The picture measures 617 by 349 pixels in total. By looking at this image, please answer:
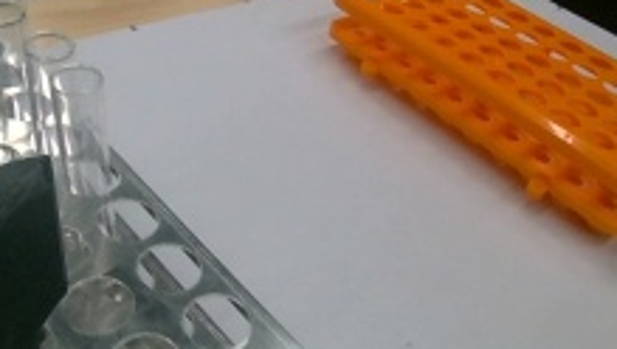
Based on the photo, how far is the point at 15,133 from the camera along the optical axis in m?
0.21

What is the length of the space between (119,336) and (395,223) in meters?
0.19

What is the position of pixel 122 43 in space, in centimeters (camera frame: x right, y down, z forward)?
(-12.4, -8.7, 40.4)

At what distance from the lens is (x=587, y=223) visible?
35.5 cm

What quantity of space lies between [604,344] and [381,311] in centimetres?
10.8

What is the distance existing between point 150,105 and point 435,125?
0.593ft

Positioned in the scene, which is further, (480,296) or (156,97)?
(156,97)

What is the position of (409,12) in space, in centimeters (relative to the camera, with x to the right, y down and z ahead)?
(6.8, -10.9, 40.9)

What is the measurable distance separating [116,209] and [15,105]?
0.07 metres

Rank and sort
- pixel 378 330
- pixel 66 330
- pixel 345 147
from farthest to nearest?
pixel 345 147 > pixel 378 330 > pixel 66 330

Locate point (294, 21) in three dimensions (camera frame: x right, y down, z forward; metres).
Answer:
(-0.011, -0.119, 0.473)

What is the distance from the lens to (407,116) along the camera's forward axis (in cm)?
40.3

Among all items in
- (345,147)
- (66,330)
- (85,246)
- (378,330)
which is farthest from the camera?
(345,147)

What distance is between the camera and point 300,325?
0.27 metres

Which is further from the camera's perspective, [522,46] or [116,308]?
[522,46]

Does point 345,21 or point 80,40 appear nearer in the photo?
point 80,40

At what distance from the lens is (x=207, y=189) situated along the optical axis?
0.32 meters

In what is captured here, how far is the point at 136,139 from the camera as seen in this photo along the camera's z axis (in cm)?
33.4

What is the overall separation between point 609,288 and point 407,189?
0.12 m

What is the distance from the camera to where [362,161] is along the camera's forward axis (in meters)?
0.36

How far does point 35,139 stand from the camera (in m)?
0.21

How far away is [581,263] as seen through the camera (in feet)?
1.08

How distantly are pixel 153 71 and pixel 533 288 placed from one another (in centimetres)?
25.7
